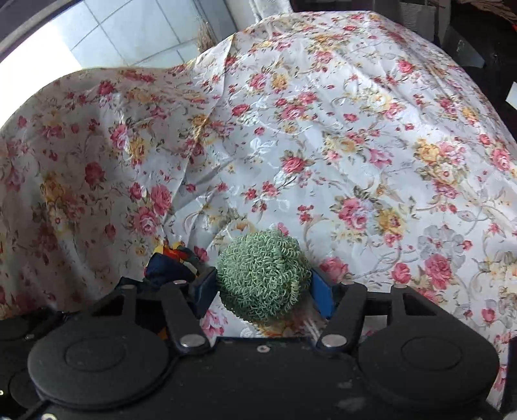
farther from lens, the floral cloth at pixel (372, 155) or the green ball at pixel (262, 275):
floral cloth
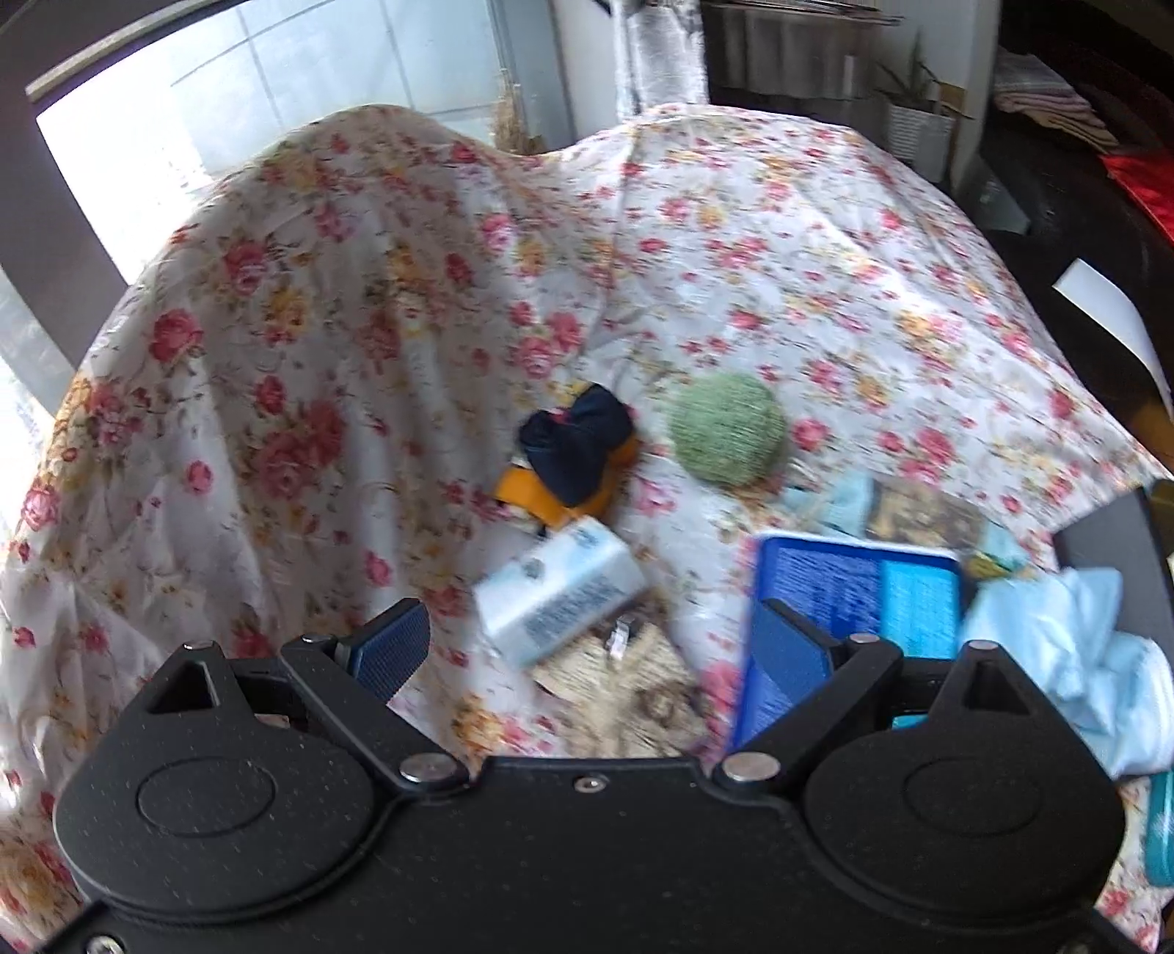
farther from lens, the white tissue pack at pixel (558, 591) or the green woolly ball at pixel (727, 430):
green woolly ball
